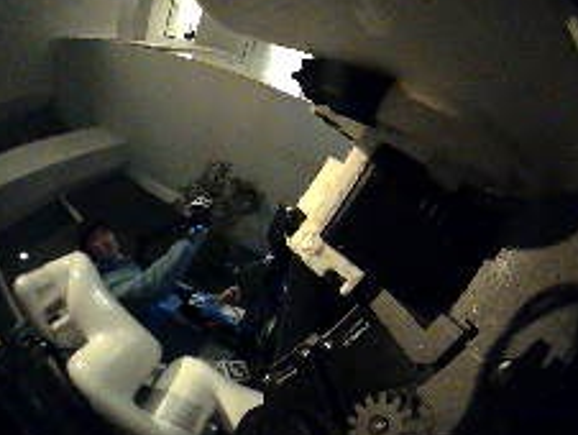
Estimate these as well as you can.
In camera coordinates, point (175, 60) has a depth of 1.43 m.
Point (308, 280) appears at a camera distance of 0.66 m.
The actual distance between point (121, 170) and point (147, 195) is close to 0.75 m.
